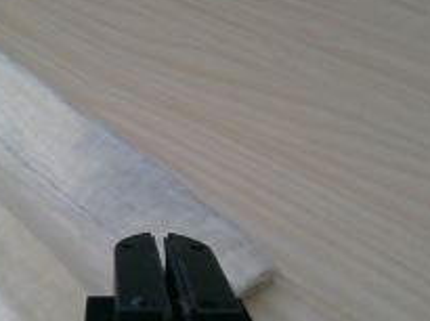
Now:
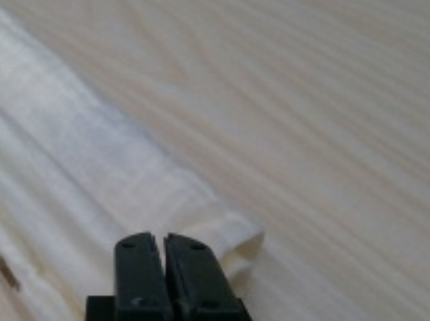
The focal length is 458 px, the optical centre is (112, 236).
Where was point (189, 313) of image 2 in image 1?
on the gripper
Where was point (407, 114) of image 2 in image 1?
[281, 227]
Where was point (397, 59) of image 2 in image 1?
[273, 171]
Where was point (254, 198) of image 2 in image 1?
out of view
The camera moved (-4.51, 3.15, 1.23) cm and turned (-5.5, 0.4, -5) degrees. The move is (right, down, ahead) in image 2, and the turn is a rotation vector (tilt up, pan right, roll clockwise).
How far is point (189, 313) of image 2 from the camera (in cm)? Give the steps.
In image 1: it moves with the camera, so can't triangulate
Estimated depth ~ 7.3 cm
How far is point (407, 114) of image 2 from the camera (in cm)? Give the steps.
In image 1: (281, 227)
Lens distortion: small
With the camera's turn undone = (281, 227) rotated by (5.5, -0.4, 5) degrees = (280, 198)
Parallax in x = 280 - 407 = -127 px
Pixels from centre = 280 - 112 = 168 px
Depth = (focal length * move right - pixels from centre * move ahead) / parallax = (458 * (-4.51) - 168 * 1.23) / (-127) = (-2065.58 - 206.64) / (-127) = -2272.22 / (-127) = 17.9 cm
